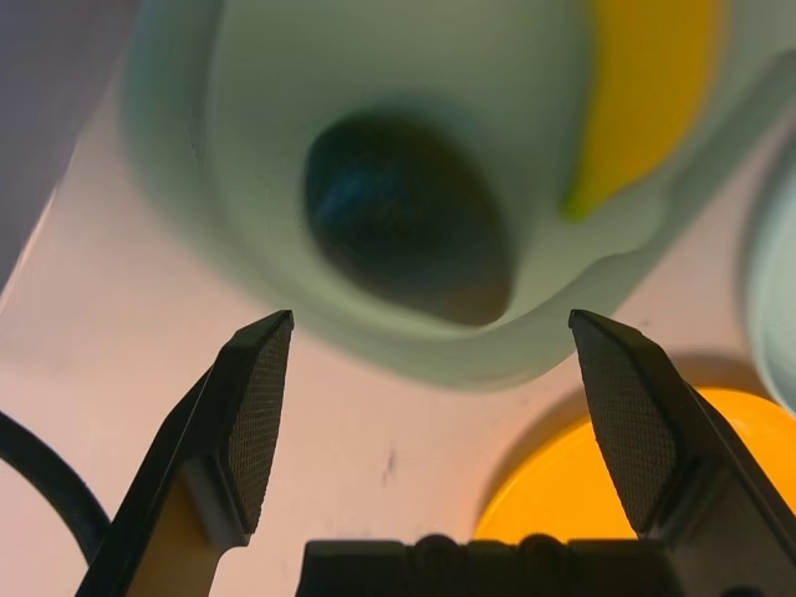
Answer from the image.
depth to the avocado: 8.2 in
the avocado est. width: 3.7 in
